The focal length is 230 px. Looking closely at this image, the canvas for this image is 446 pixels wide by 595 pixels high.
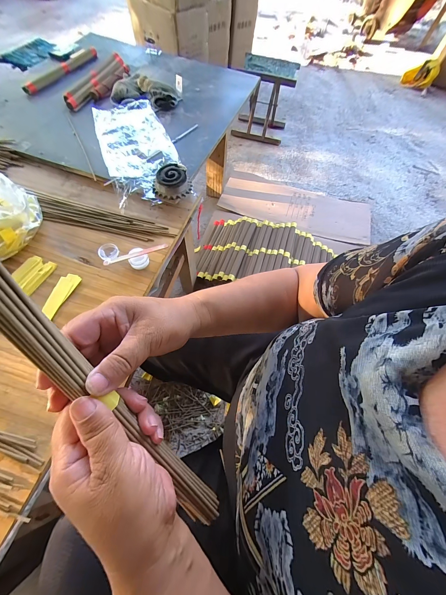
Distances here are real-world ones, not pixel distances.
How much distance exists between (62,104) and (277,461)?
0.956 m

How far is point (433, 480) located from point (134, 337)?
18.9 cm

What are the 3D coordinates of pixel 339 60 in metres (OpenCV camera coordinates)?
(0.940, -1.913, 1.877)

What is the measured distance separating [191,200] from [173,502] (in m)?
0.537

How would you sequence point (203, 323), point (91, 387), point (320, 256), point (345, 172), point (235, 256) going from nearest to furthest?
point (91, 387) < point (203, 323) < point (235, 256) < point (320, 256) < point (345, 172)

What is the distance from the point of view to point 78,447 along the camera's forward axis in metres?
0.151

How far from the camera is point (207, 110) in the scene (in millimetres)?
698

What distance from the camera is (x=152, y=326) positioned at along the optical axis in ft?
0.618

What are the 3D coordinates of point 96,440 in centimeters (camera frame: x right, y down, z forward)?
(-8.0, 9.0, 14.7)

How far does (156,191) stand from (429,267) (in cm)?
51.0

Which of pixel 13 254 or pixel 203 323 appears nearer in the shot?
pixel 203 323

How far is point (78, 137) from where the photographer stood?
600mm

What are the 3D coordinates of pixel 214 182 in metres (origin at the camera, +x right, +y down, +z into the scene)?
(-0.038, -0.537, 1.083)

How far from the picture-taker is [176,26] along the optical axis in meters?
1.272

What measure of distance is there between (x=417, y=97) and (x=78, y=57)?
218.4 centimetres

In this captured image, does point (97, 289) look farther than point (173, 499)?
Yes

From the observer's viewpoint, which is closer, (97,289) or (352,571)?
(352,571)

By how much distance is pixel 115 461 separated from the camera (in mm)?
143

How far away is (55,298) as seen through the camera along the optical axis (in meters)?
0.414

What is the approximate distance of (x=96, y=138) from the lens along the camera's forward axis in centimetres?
58.6

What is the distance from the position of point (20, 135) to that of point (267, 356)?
0.808 meters

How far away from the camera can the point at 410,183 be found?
1278 mm

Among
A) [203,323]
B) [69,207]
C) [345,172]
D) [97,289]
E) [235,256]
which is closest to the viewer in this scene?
[203,323]
